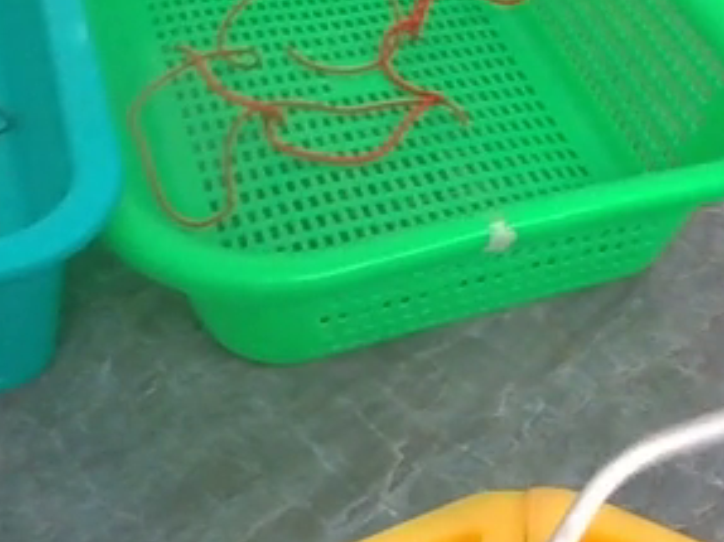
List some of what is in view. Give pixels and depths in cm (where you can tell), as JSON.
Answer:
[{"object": "red cable", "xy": [354, 69]}, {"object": "green basket", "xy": [475, 286], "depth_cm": 35.8}]

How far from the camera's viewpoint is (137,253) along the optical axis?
0.292 m

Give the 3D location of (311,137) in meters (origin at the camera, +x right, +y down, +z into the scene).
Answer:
(-0.022, -0.061, 0.452)

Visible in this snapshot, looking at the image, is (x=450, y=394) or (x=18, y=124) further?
(x=18, y=124)

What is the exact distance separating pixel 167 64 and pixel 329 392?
19.4cm

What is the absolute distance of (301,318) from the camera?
0.337m

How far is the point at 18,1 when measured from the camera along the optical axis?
418 mm

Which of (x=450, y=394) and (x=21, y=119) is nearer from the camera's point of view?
(x=450, y=394)

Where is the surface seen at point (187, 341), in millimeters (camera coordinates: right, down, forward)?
(-63, 25, 389)

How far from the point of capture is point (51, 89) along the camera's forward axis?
323 mm

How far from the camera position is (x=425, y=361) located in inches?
15.22

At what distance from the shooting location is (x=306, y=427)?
36.7cm

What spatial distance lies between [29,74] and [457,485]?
8.76 inches

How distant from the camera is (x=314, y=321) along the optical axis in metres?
0.341

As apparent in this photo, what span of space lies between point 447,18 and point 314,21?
0.070 meters

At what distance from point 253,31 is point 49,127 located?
180 mm

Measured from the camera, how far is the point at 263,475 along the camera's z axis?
355 mm

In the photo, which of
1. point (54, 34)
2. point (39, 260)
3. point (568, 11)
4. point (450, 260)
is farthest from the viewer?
point (568, 11)
